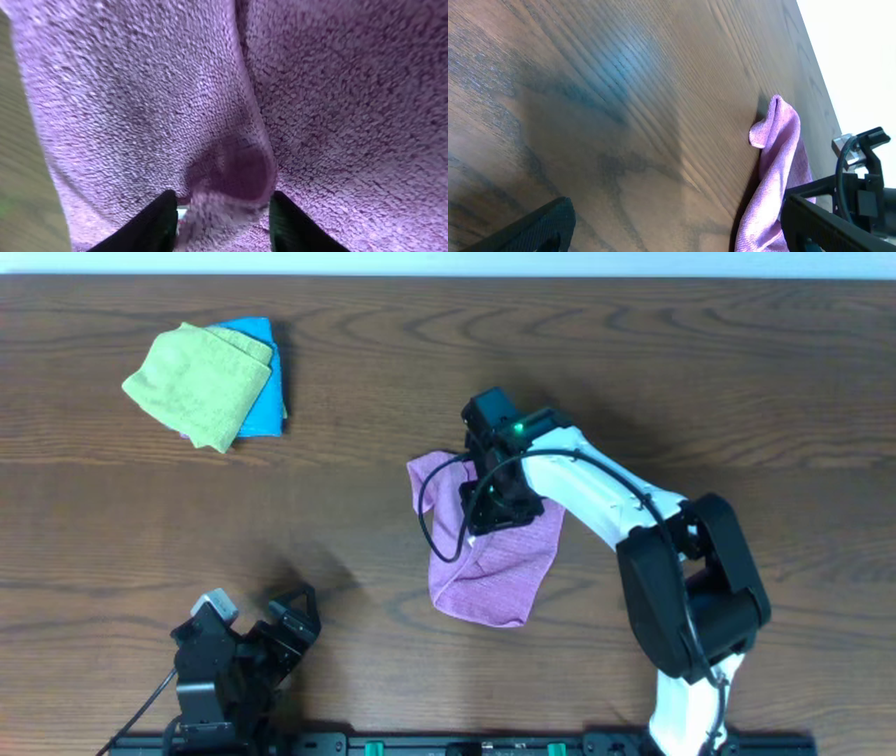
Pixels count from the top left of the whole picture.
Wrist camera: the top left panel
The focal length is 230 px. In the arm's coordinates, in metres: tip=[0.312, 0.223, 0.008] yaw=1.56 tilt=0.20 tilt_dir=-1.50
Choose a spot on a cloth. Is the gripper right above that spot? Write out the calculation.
Cloth: at (140, 105)
Spot straight below the gripper: (229, 179)
Offset right in the picture: about -0.044 m
Offset up in the picture: about 0.034 m
Picture right, in the arm's axes = (cos(yaw), sin(yaw)) = (cos(1.56), sin(1.56)) = (0.011, 1.000)
Picture up, in the arm's axes = (-sin(yaw), cos(yaw)) = (-1.000, 0.011)
Move = offset right * picture right + offset up * picture up = -0.044 * (0.011, 1.000) + 0.034 * (-1.000, 0.011) = (-0.034, -0.044) m
Goal = tip + move = (0.312, 0.223) + (-0.034, -0.044) = (0.278, 0.179) m
Distance to move = sqrt((-0.034)^2 + (-0.044)^2) = 0.056 m
Lined up (within 0.02 m)? 0.056 >= 0.02, so no
